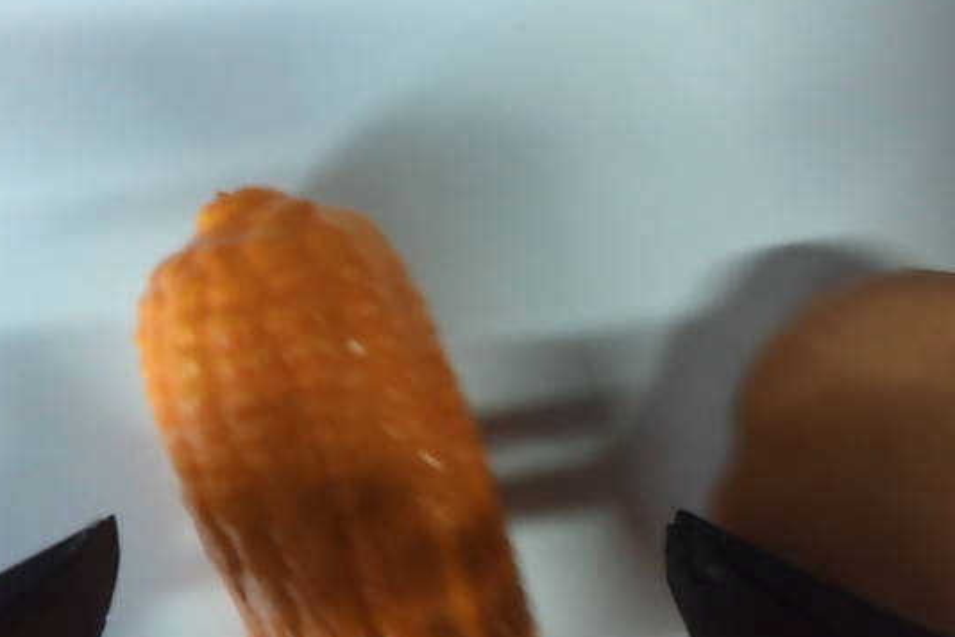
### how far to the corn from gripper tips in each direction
Head 0.6 cm to the left, 1.5 cm up and 1.8 cm back.

